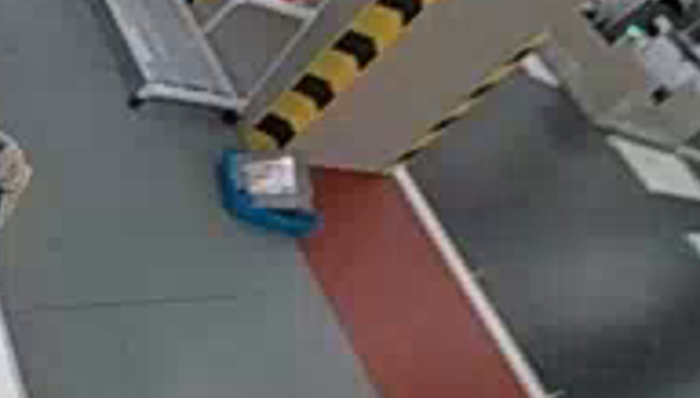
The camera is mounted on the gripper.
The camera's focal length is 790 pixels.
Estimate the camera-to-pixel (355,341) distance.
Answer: 2.31 metres.
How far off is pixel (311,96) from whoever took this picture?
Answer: 2.43 metres.
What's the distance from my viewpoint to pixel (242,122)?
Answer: 2.55 metres.
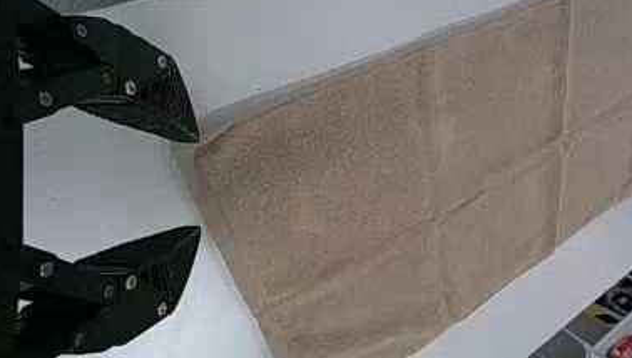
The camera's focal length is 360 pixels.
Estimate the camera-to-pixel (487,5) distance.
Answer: 0.31 metres.
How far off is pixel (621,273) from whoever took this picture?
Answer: 0.64 metres.
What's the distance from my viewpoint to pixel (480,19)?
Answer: 0.31 metres.
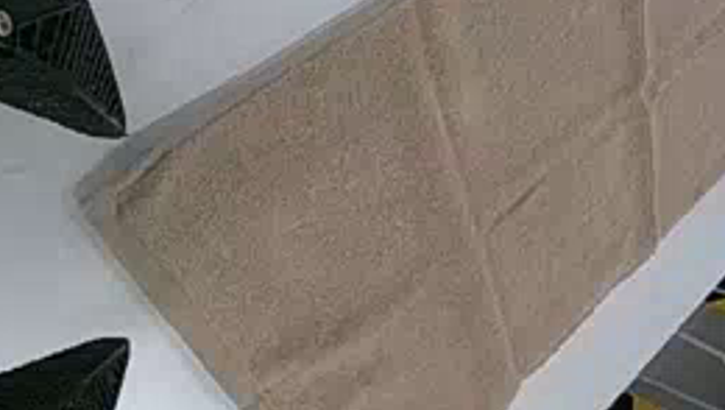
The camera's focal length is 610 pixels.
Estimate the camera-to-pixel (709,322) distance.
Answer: 2.41 metres.
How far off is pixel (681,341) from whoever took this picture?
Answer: 2.35 metres.
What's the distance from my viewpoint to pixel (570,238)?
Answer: 0.48 metres.
